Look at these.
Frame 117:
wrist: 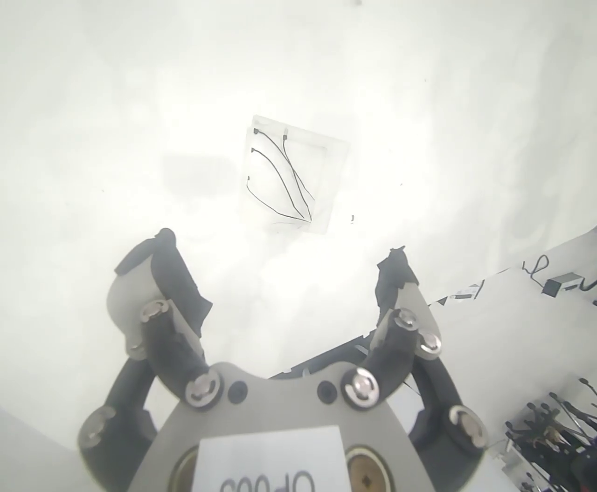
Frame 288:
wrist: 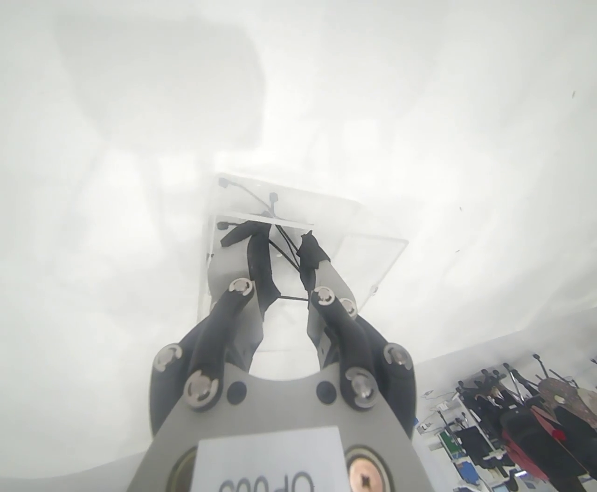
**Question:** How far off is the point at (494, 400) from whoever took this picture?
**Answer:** Around 319.0 cm.

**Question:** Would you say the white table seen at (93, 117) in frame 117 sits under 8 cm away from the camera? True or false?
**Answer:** false

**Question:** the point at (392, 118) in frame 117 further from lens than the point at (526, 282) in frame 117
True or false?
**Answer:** false

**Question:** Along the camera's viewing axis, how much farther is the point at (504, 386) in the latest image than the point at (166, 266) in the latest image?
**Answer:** Roughly 312.5 cm farther from the camera.

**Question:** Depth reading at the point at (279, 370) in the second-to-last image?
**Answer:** Estimated at 33.9 cm.

